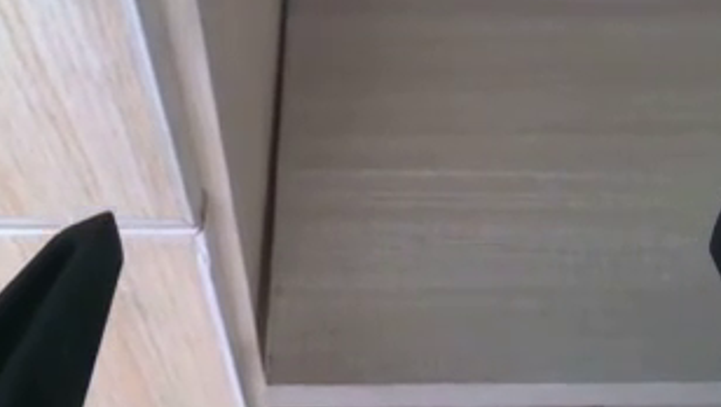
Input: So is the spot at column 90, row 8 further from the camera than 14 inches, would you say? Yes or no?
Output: no
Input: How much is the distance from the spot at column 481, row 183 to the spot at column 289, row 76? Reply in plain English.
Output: They're about 5.4 inches apart.
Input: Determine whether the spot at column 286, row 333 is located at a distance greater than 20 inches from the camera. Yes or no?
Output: no
